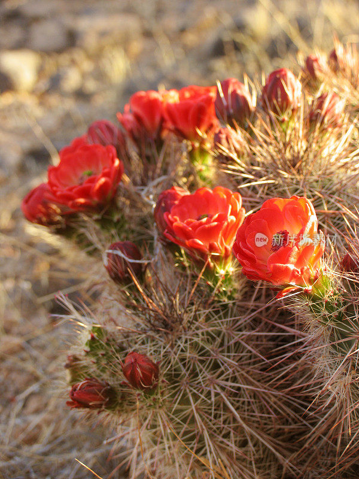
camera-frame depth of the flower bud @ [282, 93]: 17.3 inches
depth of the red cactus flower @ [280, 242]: 13.9 inches
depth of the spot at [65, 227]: 19.7 inches
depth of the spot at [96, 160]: 19.0 inches
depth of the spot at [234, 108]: 17.7 inches
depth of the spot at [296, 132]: 17.3 inches
